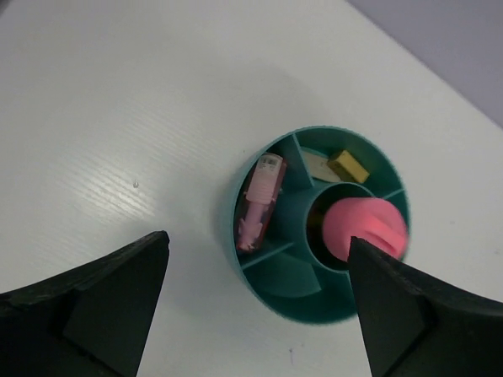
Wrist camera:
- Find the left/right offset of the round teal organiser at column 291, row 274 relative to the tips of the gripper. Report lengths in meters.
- Best guess: 0.026 m to the right.
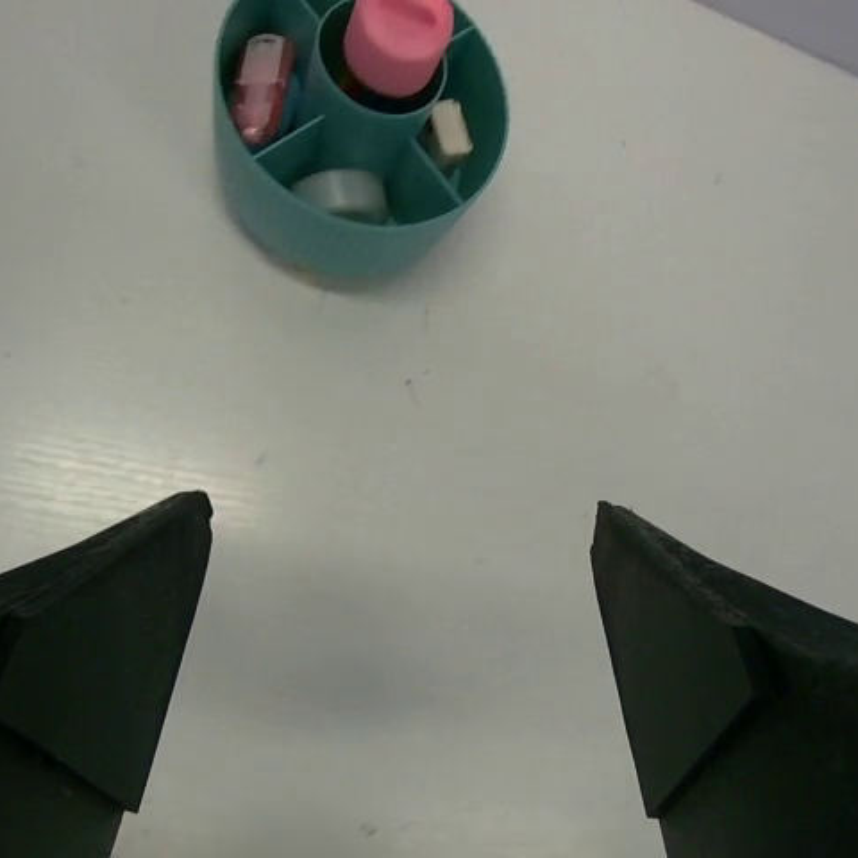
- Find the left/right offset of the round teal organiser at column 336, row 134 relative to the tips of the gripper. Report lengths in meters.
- Best guess: 0.039 m to the left.
